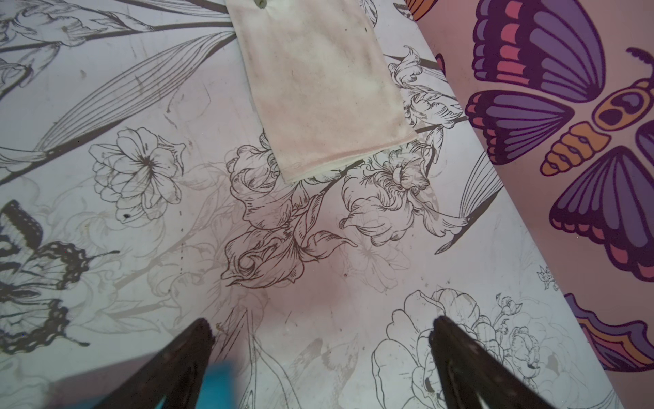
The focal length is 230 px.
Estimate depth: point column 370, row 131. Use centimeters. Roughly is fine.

21

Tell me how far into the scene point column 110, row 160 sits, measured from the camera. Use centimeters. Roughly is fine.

16

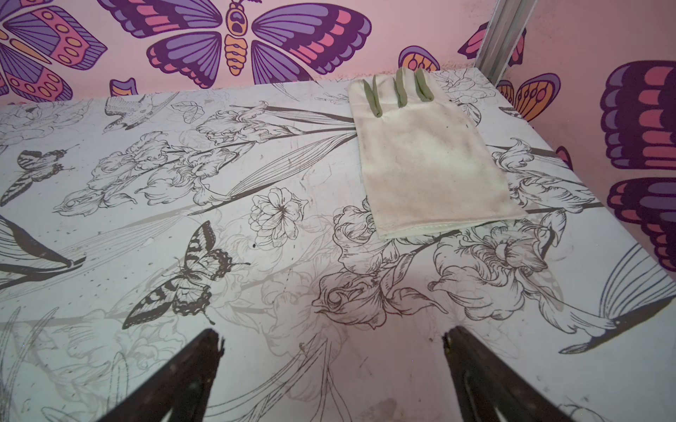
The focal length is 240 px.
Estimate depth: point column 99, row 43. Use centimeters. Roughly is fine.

35

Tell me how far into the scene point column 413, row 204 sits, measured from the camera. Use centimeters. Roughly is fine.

22

